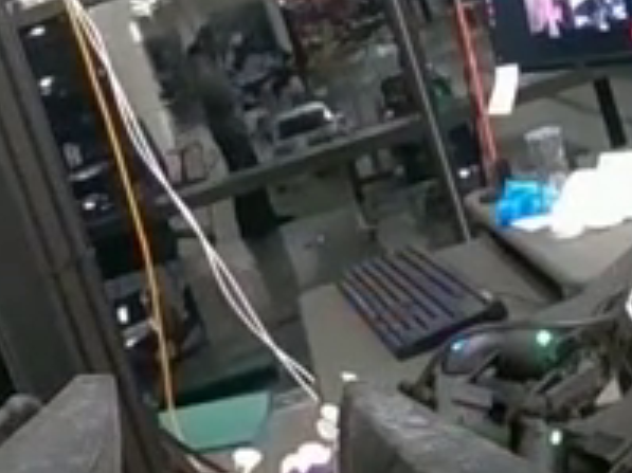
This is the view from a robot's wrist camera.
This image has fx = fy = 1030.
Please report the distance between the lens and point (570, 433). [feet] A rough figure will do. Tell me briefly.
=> 3 feet or so.
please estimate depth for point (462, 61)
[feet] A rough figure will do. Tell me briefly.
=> Roughly 12 feet.
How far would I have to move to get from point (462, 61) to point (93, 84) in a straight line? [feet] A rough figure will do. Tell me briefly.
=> Somewhere around 4 feet.
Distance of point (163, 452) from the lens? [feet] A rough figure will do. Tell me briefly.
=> Roughly 3 feet from the viewpoint.
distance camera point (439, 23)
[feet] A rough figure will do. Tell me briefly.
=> 12 feet or so.
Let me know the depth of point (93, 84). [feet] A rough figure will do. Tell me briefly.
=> About 11 feet from the camera.
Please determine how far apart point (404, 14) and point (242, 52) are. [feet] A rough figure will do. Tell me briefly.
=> ~2 feet
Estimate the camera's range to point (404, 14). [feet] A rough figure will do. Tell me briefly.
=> Somewhere near 12 feet.
